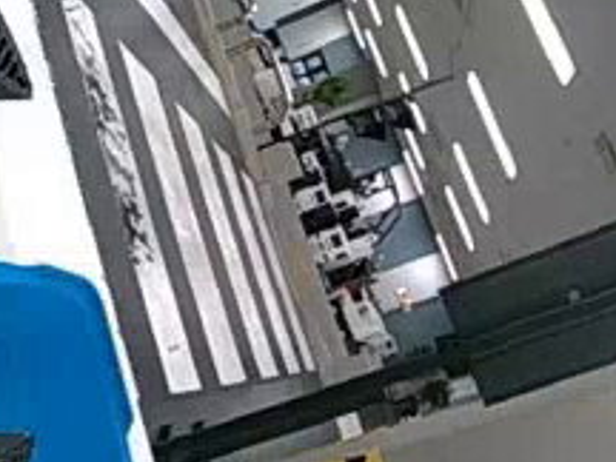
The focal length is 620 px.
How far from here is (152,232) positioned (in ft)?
10.22

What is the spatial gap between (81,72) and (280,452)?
2.59 m

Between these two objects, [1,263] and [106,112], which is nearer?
[1,263]

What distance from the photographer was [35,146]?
63.5 centimetres

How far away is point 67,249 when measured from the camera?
613 mm

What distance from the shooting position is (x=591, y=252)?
66.78 inches

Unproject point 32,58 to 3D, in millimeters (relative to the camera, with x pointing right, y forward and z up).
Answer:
(-322, 707, 202)

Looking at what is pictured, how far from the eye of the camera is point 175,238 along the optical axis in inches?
135.78

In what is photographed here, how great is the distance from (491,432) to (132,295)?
153.4 centimetres

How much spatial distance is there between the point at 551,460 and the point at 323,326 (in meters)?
5.39

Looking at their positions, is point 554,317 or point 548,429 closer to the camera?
point 554,317

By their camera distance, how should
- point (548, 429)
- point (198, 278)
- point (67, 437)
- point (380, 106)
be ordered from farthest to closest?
point (380, 106) → point (198, 278) → point (548, 429) → point (67, 437)

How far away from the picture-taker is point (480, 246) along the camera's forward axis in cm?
772.8

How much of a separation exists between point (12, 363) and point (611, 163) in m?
4.52

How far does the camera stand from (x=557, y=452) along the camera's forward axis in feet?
7.23

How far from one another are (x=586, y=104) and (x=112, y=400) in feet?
14.95

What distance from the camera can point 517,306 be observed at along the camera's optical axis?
165.9 cm

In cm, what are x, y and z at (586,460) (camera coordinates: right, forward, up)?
(95.7, 218.4, -79.7)

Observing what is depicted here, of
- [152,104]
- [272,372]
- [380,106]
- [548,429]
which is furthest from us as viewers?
[380,106]

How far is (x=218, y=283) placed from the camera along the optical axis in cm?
402.1

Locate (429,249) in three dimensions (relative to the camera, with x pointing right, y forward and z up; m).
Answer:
(1.541, 8.167, -0.247)

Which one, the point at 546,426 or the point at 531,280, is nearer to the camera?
the point at 531,280

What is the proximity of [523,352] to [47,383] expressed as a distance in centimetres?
143.4
